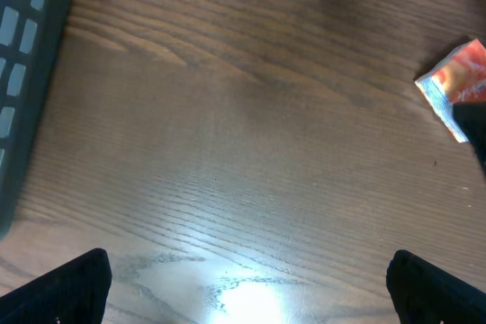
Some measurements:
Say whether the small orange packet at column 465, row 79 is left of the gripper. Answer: no
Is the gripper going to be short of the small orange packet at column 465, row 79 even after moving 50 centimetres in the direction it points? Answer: no
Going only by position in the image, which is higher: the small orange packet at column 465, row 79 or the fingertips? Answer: the small orange packet at column 465, row 79
